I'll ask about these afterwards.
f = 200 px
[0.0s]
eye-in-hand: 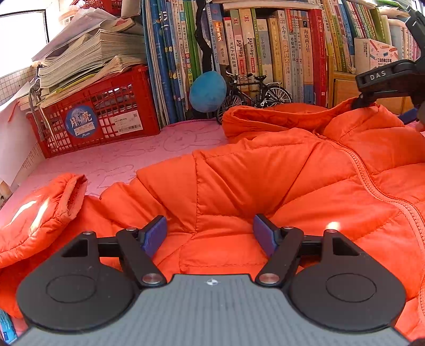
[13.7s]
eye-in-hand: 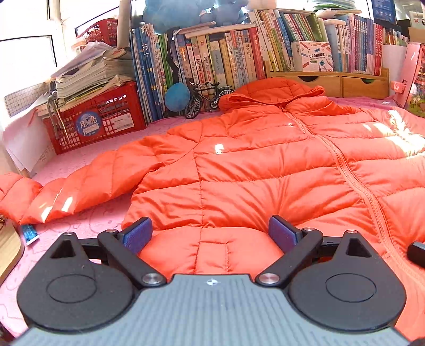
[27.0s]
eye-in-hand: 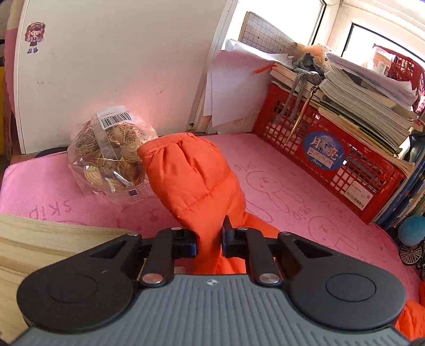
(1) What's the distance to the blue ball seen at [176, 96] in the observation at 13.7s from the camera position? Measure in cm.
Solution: 48.3 centimetres
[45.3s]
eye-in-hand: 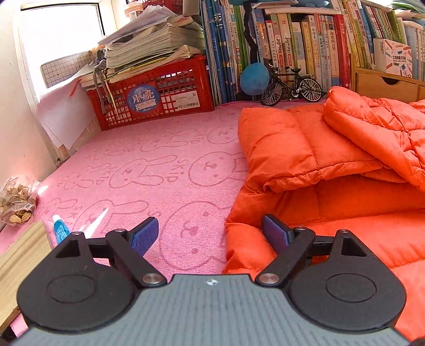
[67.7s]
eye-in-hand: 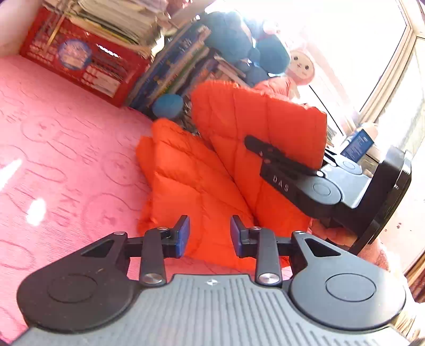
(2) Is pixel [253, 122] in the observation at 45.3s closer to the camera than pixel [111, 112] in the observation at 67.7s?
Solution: Yes
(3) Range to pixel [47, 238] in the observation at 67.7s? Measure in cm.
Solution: 10.9 centimetres
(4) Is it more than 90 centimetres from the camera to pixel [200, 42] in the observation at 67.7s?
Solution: No
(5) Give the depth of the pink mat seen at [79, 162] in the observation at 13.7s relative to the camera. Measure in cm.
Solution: 40.9 centimetres
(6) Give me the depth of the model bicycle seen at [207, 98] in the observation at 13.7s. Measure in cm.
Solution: 53.2 centimetres
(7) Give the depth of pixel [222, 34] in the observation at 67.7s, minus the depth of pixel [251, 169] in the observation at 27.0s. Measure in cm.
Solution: 9.3 centimetres
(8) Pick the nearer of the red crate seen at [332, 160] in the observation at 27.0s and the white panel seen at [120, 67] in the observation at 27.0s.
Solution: The white panel
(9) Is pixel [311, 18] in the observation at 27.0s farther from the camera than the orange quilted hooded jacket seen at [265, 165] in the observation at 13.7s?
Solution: Yes
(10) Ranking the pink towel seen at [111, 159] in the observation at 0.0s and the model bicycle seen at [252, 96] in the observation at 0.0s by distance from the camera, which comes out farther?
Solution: The model bicycle
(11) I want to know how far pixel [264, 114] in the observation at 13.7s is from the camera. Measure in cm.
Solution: 33.5 centimetres
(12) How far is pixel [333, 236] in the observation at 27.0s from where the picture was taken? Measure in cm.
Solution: 25.3 centimetres
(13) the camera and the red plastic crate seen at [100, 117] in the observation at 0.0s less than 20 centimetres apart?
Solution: No
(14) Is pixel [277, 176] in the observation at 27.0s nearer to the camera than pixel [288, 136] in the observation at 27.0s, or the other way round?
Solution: Pixel [277, 176] in the observation at 27.0s
